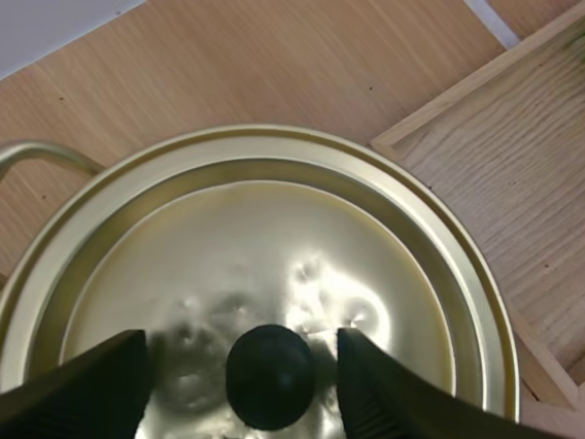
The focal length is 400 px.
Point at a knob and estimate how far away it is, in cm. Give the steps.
Pixel: (269, 376)
Edges: (271, 324), (271, 431)
Span in the image = 431 − 324 = 107 px
Actual span ≈ 3.0 cm
Distance from the camera = focal length × actual span / span in the image = 400 × 3.0 / 107 = 11.2 cm
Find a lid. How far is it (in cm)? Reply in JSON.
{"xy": [257, 237], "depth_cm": 13.9}
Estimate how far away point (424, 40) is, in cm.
24.0
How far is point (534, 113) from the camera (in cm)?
22.7
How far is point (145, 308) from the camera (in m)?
0.131
